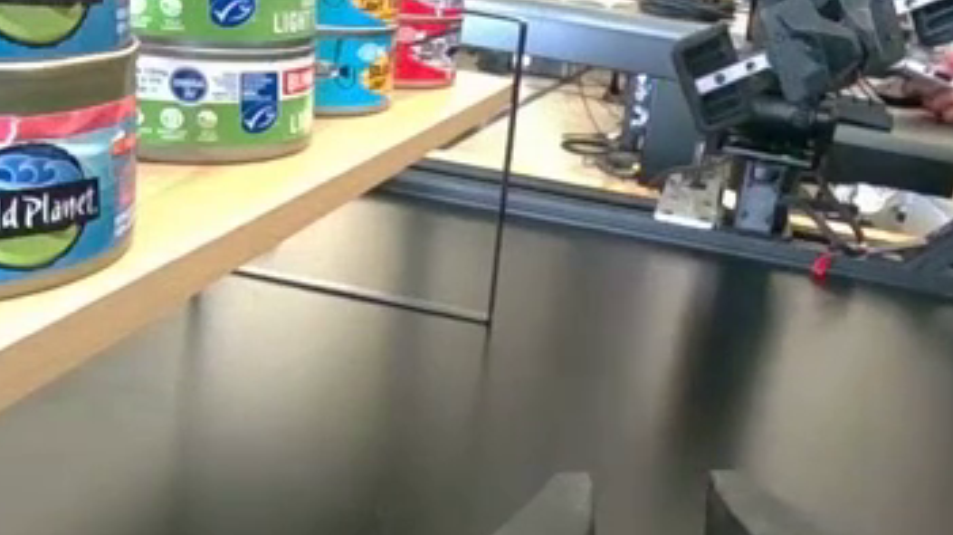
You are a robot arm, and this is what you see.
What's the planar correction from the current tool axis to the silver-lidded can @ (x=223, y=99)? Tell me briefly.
Move 0.11 meters to the left and 0.04 meters up.
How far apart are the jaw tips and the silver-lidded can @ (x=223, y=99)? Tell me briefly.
Distance is 0.21 meters.
